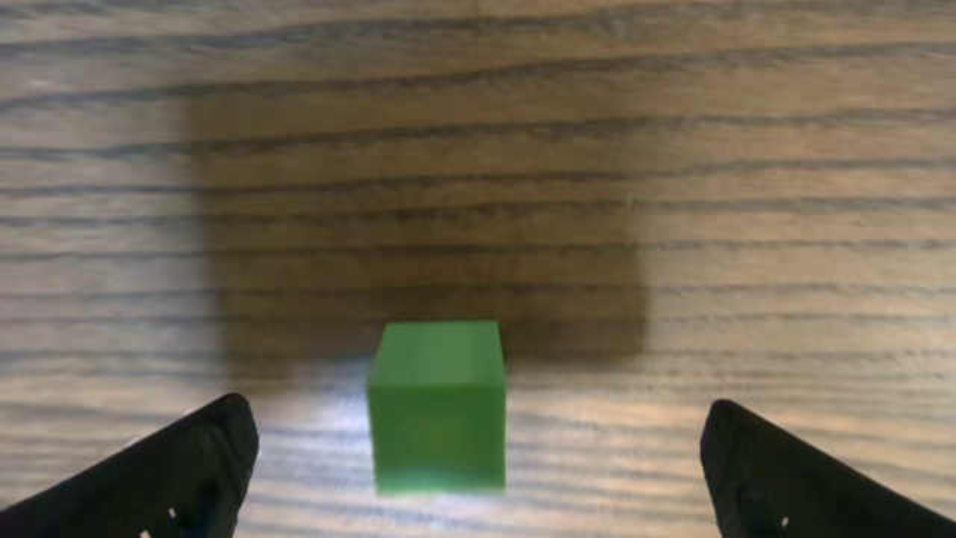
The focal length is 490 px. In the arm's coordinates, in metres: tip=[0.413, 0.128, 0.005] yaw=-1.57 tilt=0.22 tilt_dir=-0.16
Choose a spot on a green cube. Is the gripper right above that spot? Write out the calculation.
Green cube: pixel (435, 404)
Spot straight below the gripper: (477, 424)
Offset right in the picture ≈ -0.008 m
Offset up in the picture ≈ 0.007 m
Picture right, in the arm's axes = (cos(yaw), sin(yaw)) = (cos(-1.57), sin(-1.57)) = (0.001, -1.000)
Picture up, in the arm's axes = (-sin(yaw), cos(yaw)) = (1.000, 0.001)
Move = offset right × picture right + offset up × picture up = -0.008 × (0.001, -1.000) + 0.007 × (1.000, 0.001) = (0.007, 0.008) m
New position = tip + move = (0.413, 0.128) + (0.007, 0.008) = (0.420, 0.136) m
Length of the move = √(0.007² + 0.008²) = 0.011 m
Lined up (within 0.02 m)? 0.011 < 0.02, so yes
